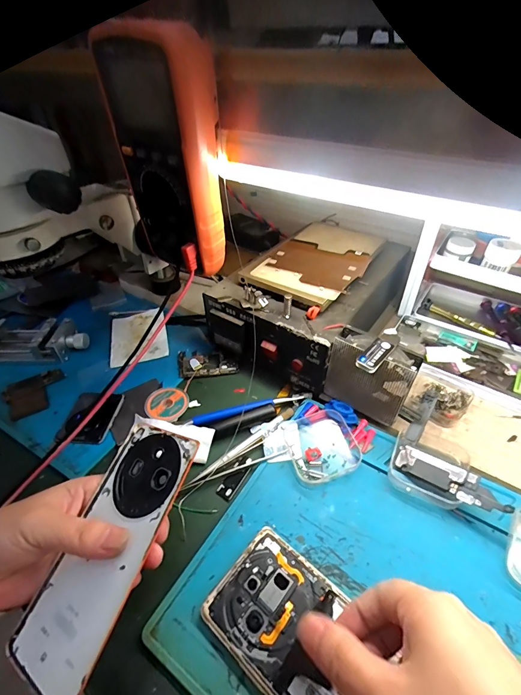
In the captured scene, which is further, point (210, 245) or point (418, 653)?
point (210, 245)

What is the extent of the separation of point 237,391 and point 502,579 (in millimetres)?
282

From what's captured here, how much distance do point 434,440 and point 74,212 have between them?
1.320ft

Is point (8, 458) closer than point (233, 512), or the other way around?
point (233, 512)

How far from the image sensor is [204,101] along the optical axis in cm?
23.8

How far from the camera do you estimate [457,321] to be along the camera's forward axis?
0.469 m

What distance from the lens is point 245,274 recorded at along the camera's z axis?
401 millimetres

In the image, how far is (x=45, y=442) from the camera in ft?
1.134

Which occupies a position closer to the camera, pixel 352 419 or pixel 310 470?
pixel 310 470

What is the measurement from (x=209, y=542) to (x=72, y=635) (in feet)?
0.332

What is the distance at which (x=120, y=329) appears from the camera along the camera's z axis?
47.8cm

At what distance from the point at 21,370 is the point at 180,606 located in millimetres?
334

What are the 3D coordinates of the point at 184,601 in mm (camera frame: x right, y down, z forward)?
(-55, 183, 245)

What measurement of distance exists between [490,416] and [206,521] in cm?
31.6

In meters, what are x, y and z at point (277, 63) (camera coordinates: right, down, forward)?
(0.015, -0.255, 0.305)

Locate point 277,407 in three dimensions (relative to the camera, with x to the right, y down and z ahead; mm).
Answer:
(18, 67, 376)

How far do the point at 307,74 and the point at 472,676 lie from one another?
455mm

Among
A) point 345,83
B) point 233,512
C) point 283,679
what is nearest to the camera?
point 283,679

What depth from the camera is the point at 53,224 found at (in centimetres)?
32.4

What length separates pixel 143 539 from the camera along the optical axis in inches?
8.73

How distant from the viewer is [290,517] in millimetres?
289

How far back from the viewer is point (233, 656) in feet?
0.720

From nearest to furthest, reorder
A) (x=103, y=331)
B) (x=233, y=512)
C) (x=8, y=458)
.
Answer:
(x=233, y=512) → (x=8, y=458) → (x=103, y=331)
